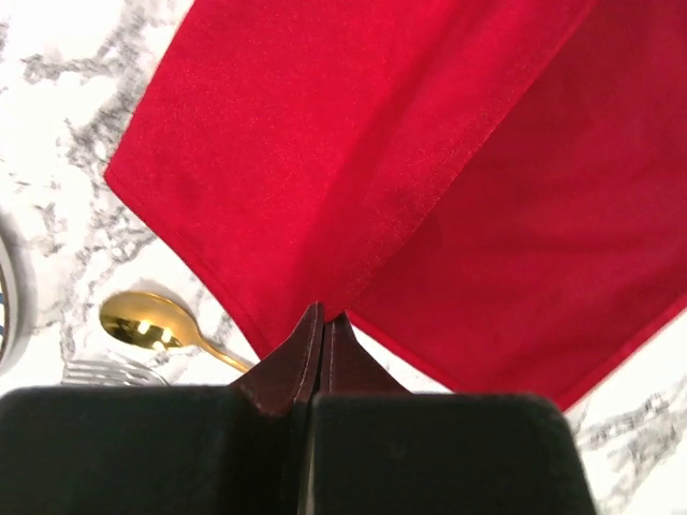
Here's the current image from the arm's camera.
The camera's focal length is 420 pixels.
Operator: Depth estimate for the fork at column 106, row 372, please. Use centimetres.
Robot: 27.9 centimetres
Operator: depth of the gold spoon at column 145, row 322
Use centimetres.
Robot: 23.8 centimetres
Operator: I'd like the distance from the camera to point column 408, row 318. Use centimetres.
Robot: 23.4 centimetres
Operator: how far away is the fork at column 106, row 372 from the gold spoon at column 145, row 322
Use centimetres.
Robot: 7.4 centimetres
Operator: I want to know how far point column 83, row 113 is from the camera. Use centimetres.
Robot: 22.8 centimetres
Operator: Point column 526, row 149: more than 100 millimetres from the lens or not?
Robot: yes
